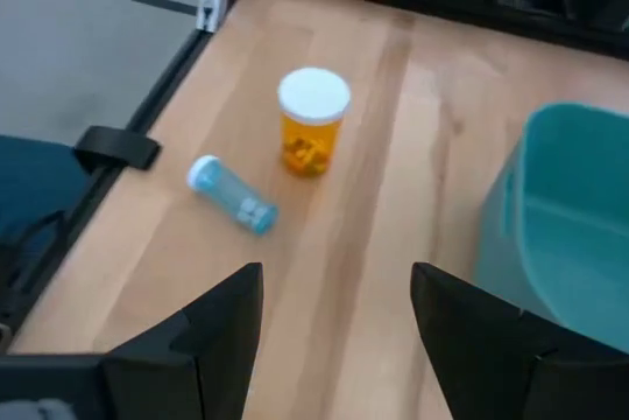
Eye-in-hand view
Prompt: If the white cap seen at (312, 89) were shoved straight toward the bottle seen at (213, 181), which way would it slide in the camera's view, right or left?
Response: left

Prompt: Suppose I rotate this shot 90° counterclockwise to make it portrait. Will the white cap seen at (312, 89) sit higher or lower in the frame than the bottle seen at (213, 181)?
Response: higher

